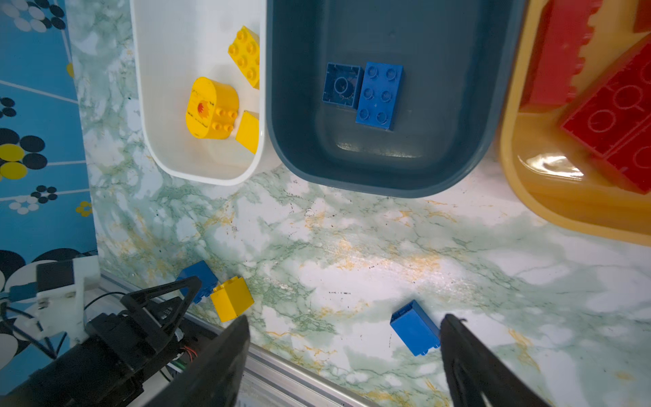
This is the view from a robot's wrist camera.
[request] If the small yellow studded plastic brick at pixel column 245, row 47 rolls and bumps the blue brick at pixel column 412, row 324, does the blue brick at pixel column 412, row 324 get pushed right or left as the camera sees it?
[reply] Right.
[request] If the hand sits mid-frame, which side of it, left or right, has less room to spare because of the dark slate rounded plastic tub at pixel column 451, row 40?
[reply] Right.
